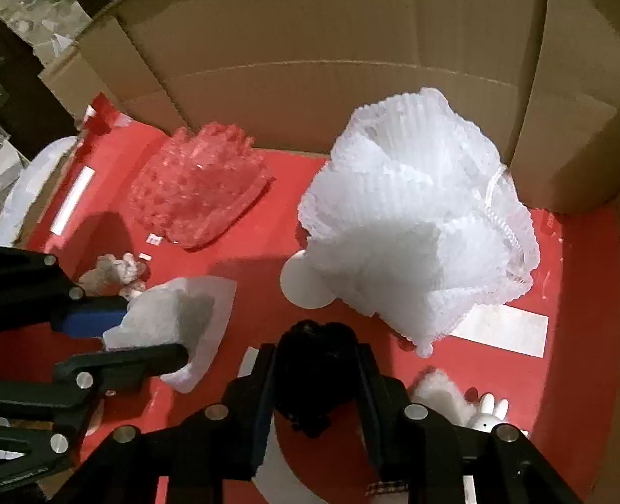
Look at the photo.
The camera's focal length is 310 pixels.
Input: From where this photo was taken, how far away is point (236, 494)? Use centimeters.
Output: 10.9
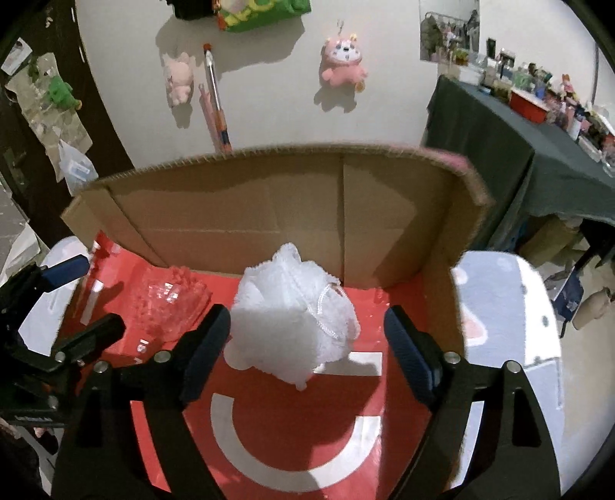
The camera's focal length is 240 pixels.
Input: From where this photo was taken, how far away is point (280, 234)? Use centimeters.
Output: 17.7
